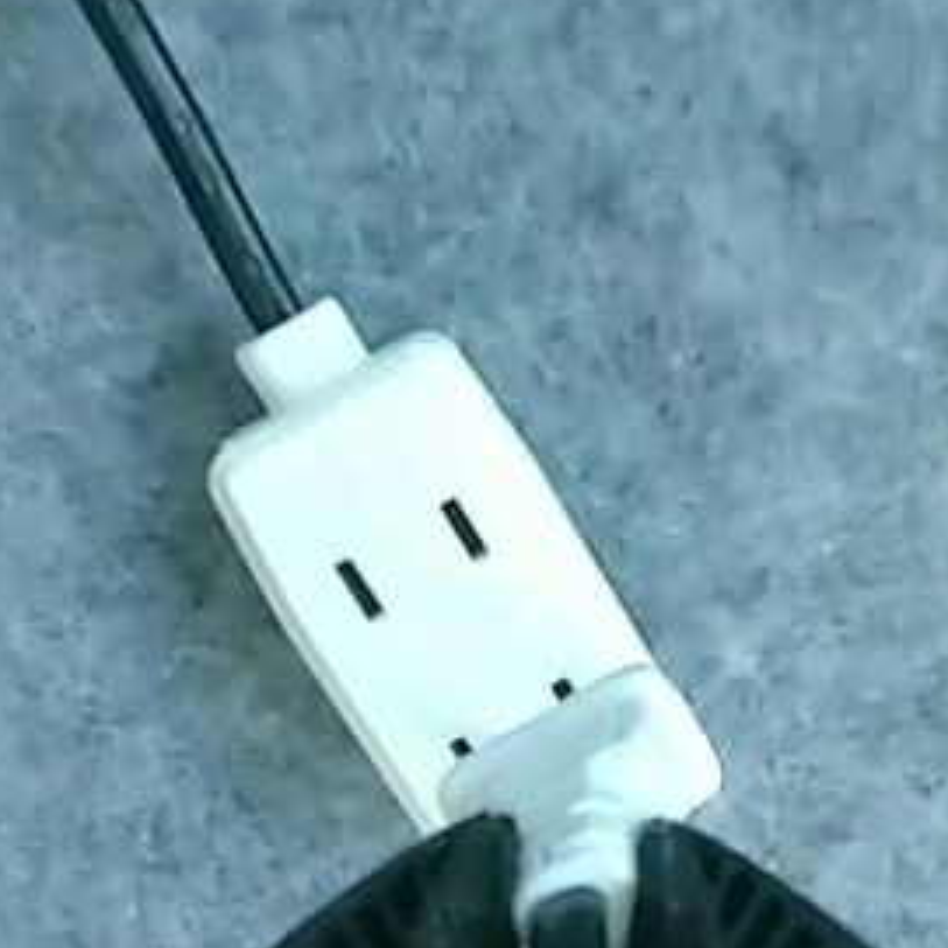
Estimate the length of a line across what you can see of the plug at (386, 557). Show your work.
Physical size ~ 3.0 cm
Endpoints: (285, 625), (535, 458)
Size in the image = sqrt((535 - 285)**2 + (625 - 458)**2) = 301 px
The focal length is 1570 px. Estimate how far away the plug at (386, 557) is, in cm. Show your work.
Distance from the camera = focal length * physical size / size in the image = 1570 * 3.0 / 301 = 15.6 cm
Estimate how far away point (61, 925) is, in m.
0.178
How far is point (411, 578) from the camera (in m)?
0.158
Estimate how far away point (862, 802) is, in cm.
18.5
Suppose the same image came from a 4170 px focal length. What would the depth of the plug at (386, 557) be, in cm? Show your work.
Distance from the camera = focal length * physical size / size in the image = 4170 * 3.0 / 301 = 41.6 cm
